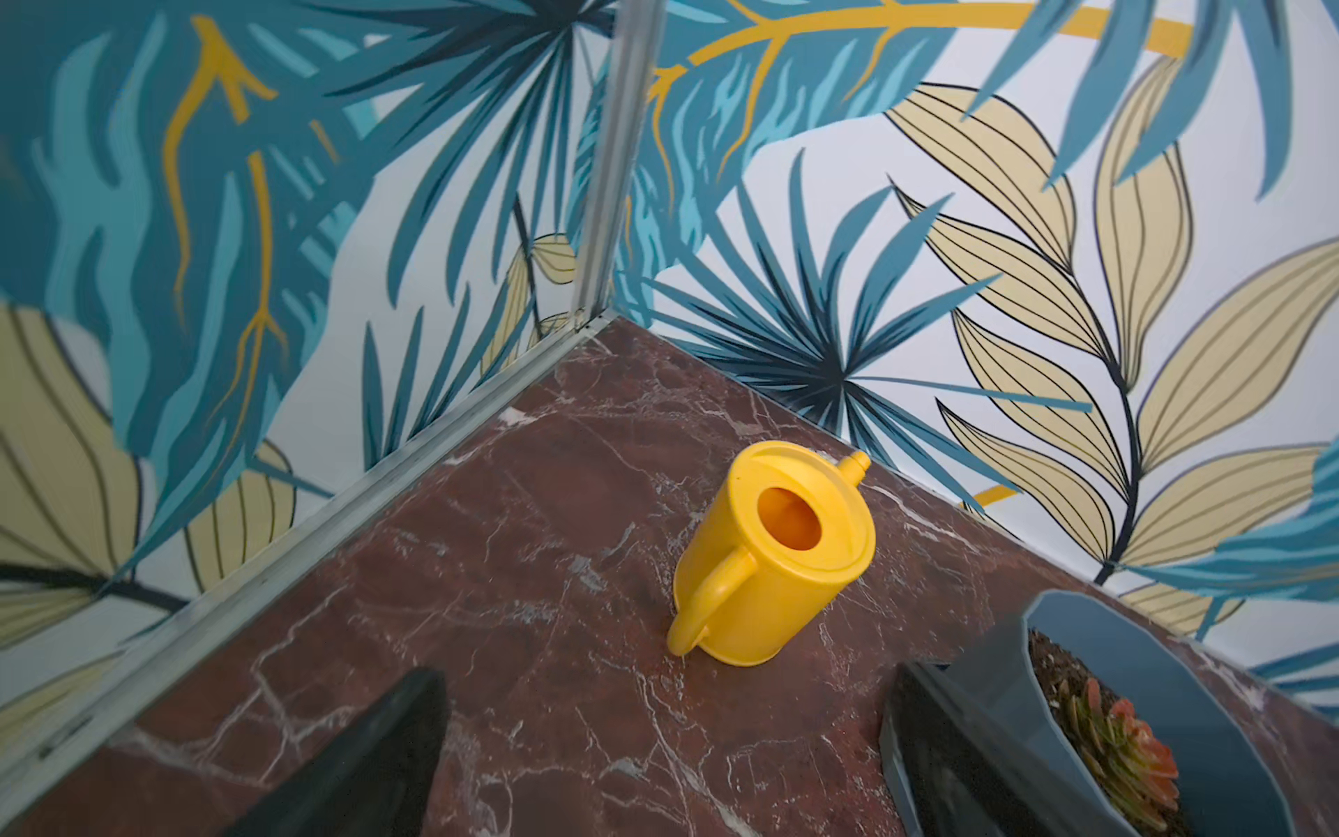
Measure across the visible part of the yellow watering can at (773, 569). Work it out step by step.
Actual span ≈ 14.2 cm
Endpoints: (762, 662), (789, 444)
Apparent span = √((789 − 762)² + (662 − 444)²) = 220 px
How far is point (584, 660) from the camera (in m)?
0.302
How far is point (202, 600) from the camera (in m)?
0.284
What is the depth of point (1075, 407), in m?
0.450
